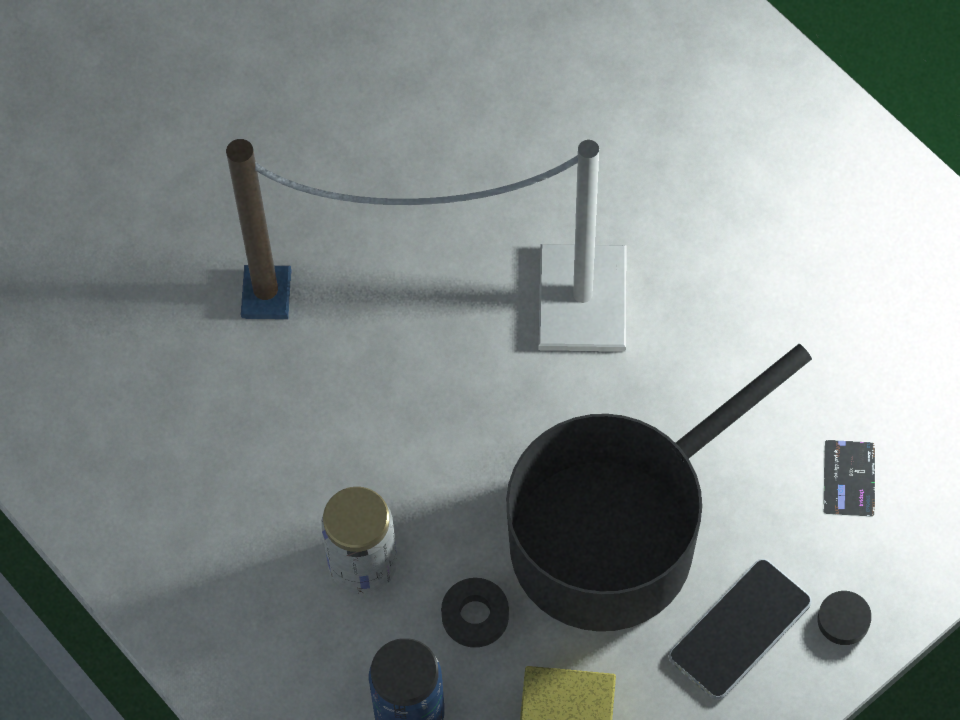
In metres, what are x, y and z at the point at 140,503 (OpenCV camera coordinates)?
(-0.362, 0.153, 2.906)

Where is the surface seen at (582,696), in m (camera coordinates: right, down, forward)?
(0.104, 0.342, 2.768)

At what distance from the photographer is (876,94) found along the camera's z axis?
3.967 meters

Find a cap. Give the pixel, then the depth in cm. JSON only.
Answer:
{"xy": [844, 617], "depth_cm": 282.0}

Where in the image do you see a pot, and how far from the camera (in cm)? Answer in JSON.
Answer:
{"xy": [615, 510], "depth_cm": 288.9}

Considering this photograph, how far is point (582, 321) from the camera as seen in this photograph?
117.18 inches

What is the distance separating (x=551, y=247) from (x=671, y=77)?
0.269m

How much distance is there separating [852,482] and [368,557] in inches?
21.00

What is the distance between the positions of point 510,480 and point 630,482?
17.5cm

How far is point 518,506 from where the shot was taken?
2.874m

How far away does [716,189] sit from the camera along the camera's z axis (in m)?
3.064

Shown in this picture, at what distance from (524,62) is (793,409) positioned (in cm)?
52.9

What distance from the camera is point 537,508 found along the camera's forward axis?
2.892m

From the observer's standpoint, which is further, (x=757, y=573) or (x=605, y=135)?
(x=605, y=135)

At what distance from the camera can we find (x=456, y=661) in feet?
9.259

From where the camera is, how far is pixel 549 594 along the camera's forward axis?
9.129 ft

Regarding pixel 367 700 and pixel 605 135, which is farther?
pixel 605 135

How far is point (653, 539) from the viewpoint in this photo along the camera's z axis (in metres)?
2.874
